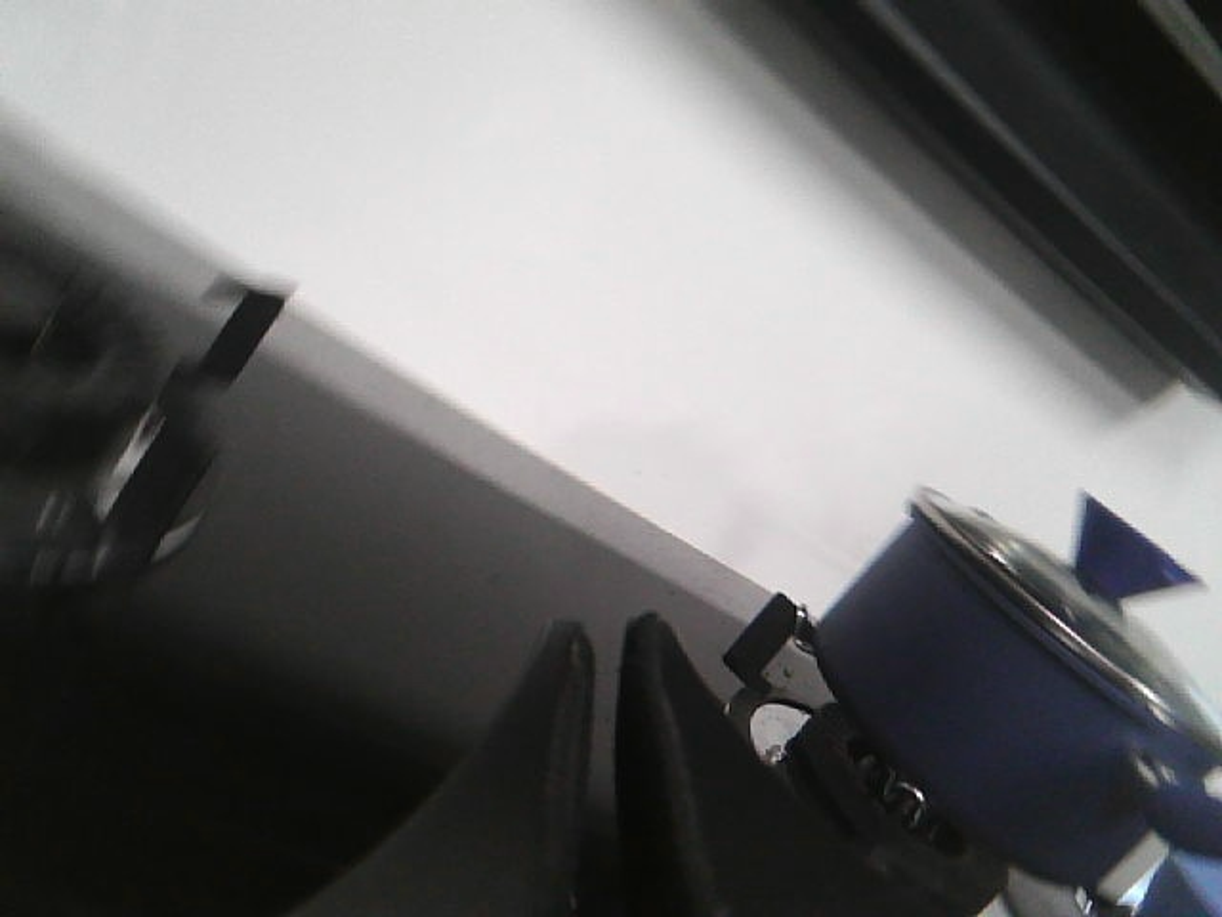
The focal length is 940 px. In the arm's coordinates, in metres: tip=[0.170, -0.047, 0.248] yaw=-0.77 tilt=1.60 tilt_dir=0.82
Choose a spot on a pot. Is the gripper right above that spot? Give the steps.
Pot: at (1054, 734)
Spot straight below the gripper: below the image
Offset right in the image ≈ 0.226 m
Offset up in the image ≈ 0.192 m
Image right, in the arm's axes = (cos(yaw), sin(yaw)) = (cos(-0.77), sin(-0.77)) = (0.718, -0.696)
Image up, in the arm's axes = (-sin(yaw), cos(yaw)) = (0.696, 0.718)
Move = offset right × image right + offset up × image up = 0.226 × (0.718, -0.696) + 0.192 × (0.696, 0.718) = (0.296, -0.019) m
New position = tip + move = (0.170, -0.047) + (0.296, -0.019) = (0.466, -0.066) m
Distance to move = √(0.296² + (-0.019)²) = 0.297 m
Lined up (within 0.02 m)? 0.297 ≥ 0.02, so no
